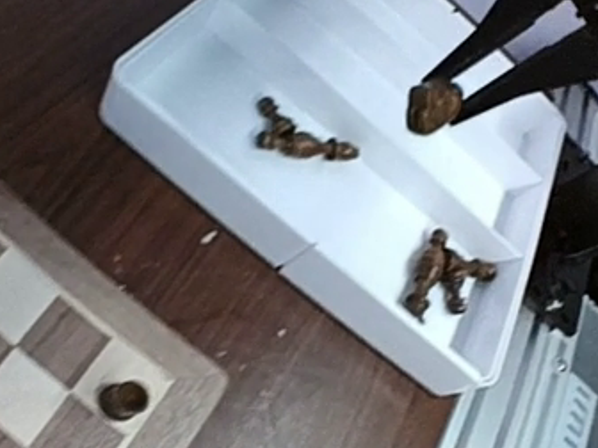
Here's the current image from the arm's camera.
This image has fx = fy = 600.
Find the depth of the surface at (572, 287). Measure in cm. 43.3 centimetres
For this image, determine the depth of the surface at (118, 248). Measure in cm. 29.2 centimetres
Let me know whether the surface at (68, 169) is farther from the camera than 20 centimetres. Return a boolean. true
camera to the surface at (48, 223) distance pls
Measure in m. 0.278 metres
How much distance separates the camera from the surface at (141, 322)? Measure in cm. 25.9 centimetres
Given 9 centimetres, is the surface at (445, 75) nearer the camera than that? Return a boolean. false
